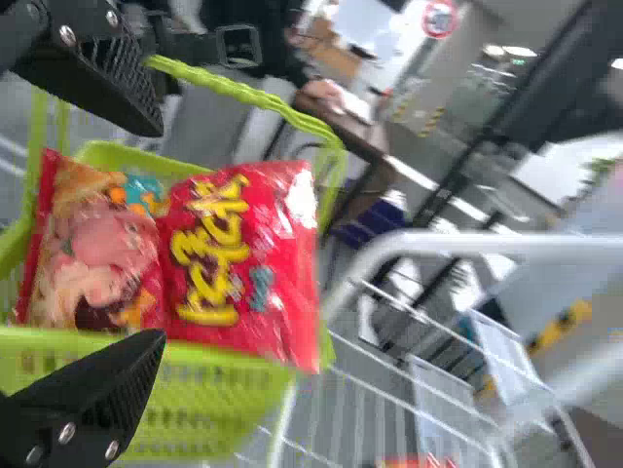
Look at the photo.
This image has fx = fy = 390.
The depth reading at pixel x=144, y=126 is 6.1 inches.
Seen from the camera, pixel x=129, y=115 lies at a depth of 5.7 inches.
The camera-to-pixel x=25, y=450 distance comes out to 3.3 inches.
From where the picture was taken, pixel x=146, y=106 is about 5.8 inches away.
